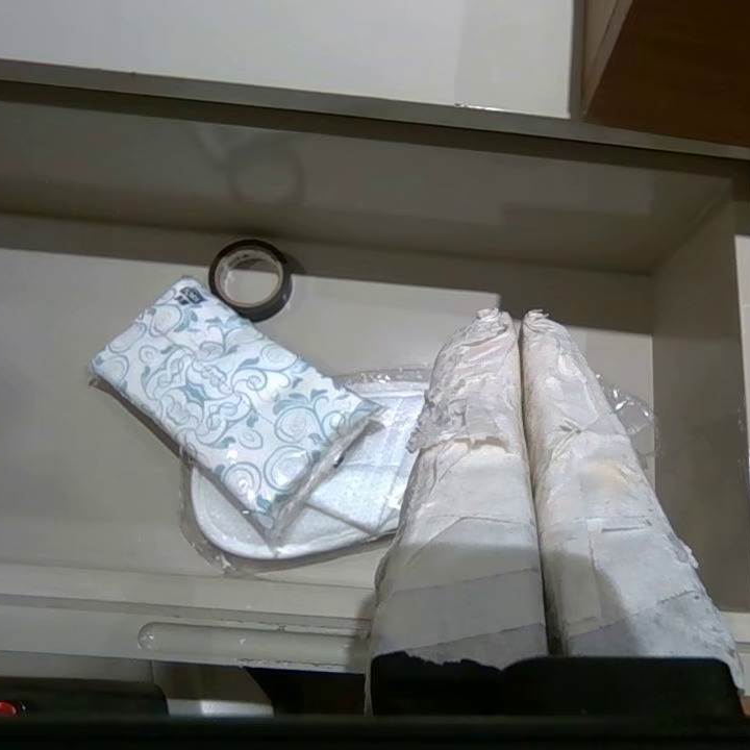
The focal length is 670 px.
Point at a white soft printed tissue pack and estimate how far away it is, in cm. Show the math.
Pixel: (261, 420)
Edges: (181, 449), (279, 345)
Apparent size = sqrt((279 - 181)**2 + (449 - 345)**2) = 143 px
True size ~ 9.5 cm
Distance = focal length * true size / apparent size = 670 * 9.5 / 143 = 44.5 cm
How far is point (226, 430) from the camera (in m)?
0.430
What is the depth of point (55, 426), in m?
0.496
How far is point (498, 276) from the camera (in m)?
0.552
